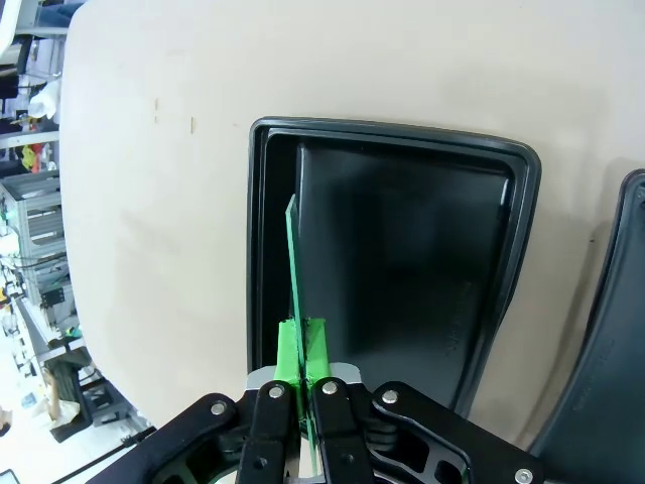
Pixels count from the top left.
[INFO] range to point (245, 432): 3.6 inches
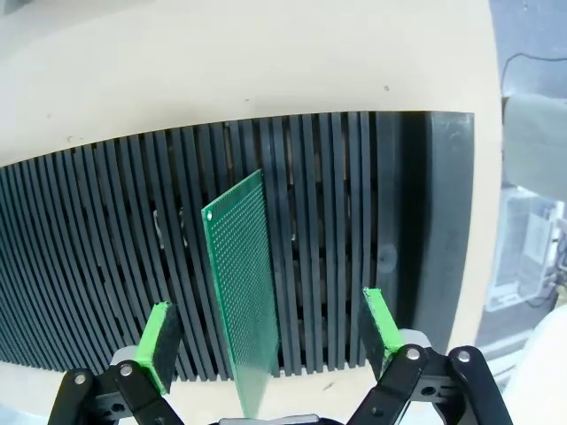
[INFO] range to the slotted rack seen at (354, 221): 7.2 inches
